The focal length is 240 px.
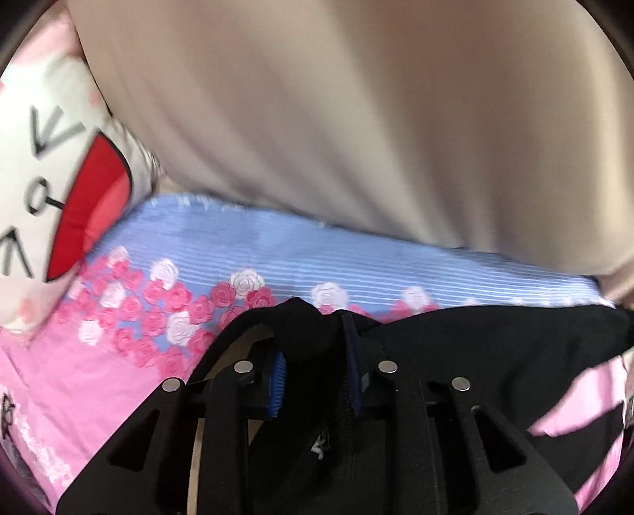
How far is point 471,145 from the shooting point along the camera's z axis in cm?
15.2

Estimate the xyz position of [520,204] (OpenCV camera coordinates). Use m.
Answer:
(0.207, -0.056, 0.180)

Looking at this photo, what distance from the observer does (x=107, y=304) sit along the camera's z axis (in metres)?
0.206

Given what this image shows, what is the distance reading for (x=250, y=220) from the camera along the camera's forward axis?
30.5 centimetres

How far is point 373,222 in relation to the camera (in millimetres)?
300

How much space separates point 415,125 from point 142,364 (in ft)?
1.070

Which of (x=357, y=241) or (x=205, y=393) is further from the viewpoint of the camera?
(x=357, y=241)

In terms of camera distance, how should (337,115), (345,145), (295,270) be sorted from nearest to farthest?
1. (337,115)
2. (345,145)
3. (295,270)

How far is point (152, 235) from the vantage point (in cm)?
27.3

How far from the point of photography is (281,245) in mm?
290

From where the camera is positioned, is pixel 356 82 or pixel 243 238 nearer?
pixel 356 82

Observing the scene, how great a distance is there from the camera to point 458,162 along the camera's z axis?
0.176 meters

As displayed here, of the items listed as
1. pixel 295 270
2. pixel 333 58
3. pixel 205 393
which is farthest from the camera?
pixel 295 270

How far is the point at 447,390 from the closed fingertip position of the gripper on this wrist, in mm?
80

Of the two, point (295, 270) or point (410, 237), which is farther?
point (410, 237)

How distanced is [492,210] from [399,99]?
0.160 m

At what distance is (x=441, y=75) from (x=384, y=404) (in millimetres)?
184

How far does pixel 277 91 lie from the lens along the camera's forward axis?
0.512 feet

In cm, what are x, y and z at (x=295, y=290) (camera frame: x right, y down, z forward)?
(-2.1, 3.3, 25.7)

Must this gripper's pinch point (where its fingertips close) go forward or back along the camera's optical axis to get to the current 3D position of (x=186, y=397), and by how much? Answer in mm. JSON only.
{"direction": "back", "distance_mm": 68}

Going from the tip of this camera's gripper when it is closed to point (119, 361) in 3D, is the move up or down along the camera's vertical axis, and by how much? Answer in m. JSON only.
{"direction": "down", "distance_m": 0.070}

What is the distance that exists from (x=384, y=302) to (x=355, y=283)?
0.130 ft

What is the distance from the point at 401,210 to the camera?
0.878 feet

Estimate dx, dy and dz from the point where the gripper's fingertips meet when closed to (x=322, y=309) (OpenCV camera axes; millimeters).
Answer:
(7, 16, 117)

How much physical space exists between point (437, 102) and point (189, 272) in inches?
11.35

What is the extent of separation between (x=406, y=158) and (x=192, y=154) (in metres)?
0.229

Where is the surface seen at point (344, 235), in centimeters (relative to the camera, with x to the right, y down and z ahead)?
(3.7, -3.0, 31.0)
